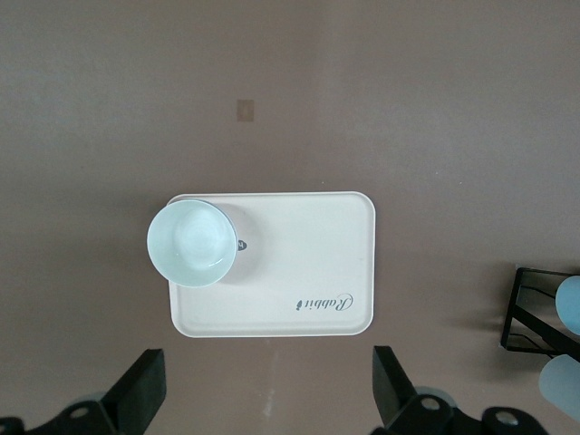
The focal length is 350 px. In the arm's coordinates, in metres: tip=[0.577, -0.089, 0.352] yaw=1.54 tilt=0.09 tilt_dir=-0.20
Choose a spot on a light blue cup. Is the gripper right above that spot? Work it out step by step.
Light blue cup: pixel (192, 237)
Going straight down, the gripper lands at: (289, 220)
Error right in the image ~ -0.139 m
Error up in the image ~ -0.020 m
Image right, in the arm's axes = (cos(yaw), sin(yaw)) = (cos(1.54), sin(1.54)) = (0.031, 1.000)
Image up, in the arm's axes = (-sin(yaw), cos(yaw)) = (-1.000, 0.031)
Move = error right * image right + error up * image up = -0.139 * (0.031, 1.000) + (-0.020) * (-1.000, 0.031) = (0.016, -0.140) m
Goal = tip + move = (0.577, -0.089) + (0.016, -0.140) = (0.593, -0.229) m
Distance to move = sqrt(0.016**2 + (-0.140)**2) = 0.141 m
Lined up (within 0.02 m)? 0.141 >= 0.02, so no
